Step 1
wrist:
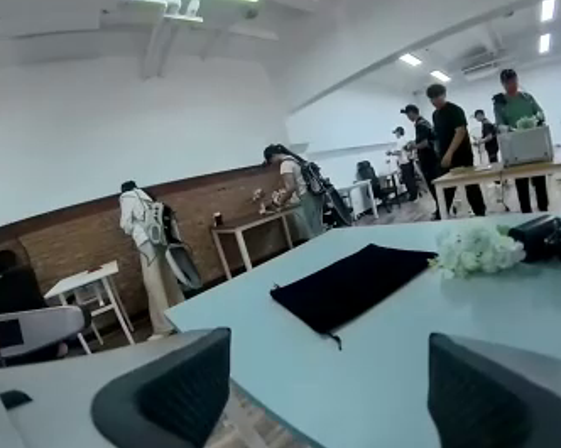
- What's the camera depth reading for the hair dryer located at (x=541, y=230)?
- 1.1 feet
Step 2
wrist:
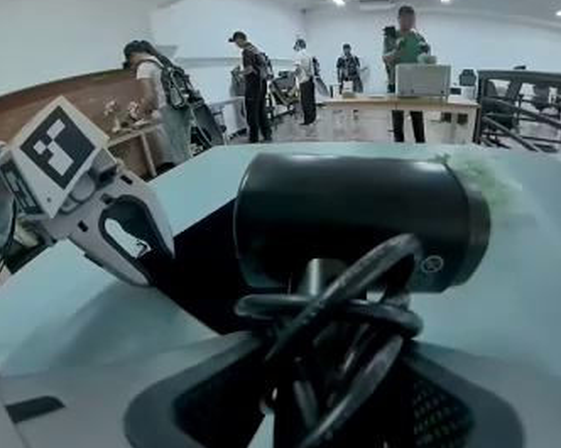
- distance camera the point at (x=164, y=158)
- 11.2 feet
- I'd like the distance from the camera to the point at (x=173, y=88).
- 5.9 feet
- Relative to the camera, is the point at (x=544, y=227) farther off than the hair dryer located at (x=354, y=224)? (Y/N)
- Y
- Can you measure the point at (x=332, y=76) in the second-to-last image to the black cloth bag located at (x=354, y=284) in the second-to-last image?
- 10.2 feet
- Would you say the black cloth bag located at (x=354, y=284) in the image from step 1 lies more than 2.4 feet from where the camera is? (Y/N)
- N
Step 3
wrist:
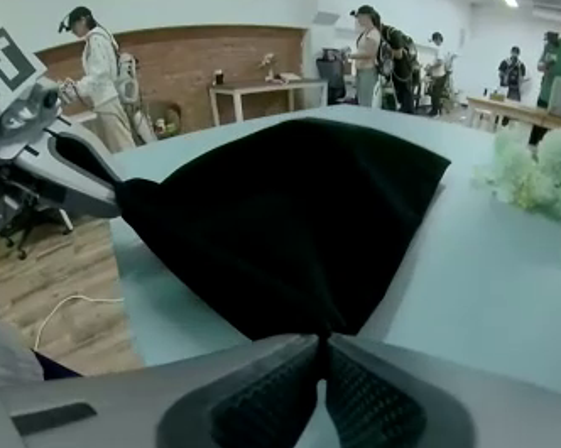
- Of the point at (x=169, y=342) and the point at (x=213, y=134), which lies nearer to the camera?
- The point at (x=169, y=342)
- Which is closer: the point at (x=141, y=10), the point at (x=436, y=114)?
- The point at (x=141, y=10)
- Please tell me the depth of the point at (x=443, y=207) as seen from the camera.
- 0.8 feet
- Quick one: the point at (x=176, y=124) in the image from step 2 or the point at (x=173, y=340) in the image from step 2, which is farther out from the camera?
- The point at (x=176, y=124) in the image from step 2
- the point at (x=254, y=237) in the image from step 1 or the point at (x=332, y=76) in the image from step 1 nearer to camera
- The point at (x=332, y=76) in the image from step 1
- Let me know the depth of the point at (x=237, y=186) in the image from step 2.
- 1.7 feet
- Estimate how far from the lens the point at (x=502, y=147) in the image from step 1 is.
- 4.8 feet
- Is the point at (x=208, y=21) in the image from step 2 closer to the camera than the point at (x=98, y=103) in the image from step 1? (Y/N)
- N
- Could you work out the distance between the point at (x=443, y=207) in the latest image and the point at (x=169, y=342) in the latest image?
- 0.9 feet
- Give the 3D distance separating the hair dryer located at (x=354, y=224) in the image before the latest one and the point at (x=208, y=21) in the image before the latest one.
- 15.1 feet
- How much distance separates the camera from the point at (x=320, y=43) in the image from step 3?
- 9.9 feet
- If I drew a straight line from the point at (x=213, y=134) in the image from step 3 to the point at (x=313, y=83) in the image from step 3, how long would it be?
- 8.1 feet
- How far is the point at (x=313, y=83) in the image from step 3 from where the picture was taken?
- 8.5 feet
